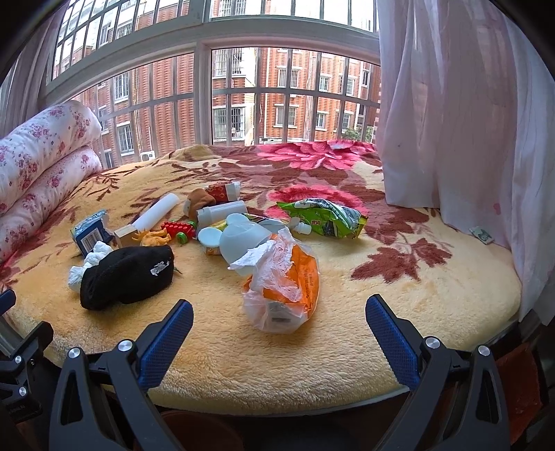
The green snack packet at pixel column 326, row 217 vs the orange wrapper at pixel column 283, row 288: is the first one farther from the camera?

yes

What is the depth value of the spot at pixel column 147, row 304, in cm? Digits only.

18.8

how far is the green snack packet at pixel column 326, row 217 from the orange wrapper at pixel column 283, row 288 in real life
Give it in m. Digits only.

0.190

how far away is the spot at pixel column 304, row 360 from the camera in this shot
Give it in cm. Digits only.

15.7

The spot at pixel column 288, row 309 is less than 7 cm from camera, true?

no

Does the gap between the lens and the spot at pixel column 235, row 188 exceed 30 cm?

yes

